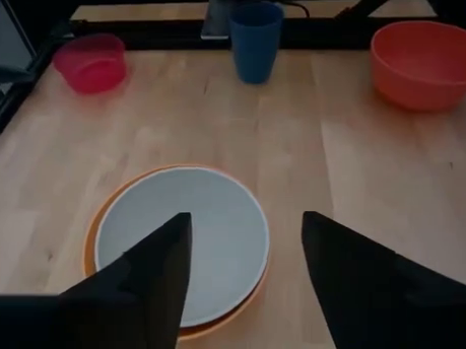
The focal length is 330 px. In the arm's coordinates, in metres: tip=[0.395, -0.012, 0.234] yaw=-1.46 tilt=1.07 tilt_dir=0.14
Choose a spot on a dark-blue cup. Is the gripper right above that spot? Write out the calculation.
Dark-blue cup: pixel (255, 40)
Spot straight below the gripper: below the picture
Gap right in the picture ~ 0.038 m
Gap up in the picture ~ 0.383 m
Picture right, in the arm's axes = (cos(yaw), sin(yaw)) = (cos(-1.46), sin(-1.46)) = (0.111, -0.994)
Picture up, in the arm's axes = (-sin(yaw), cos(yaw)) = (0.994, 0.111)
Move = gap right * picture right + gap up * picture up = 0.038 * (0.111, -0.994) + 0.383 * (0.994, 0.111) = (0.385, 0.005) m
Goal = tip + move = (0.395, -0.012) + (0.385, 0.005) = (0.780, -0.007) m
Distance to move = sqrt(0.385**2 + 0.005**2) = 0.385 m
Lined up (within 0.02 m)? 0.385 >= 0.02, so no
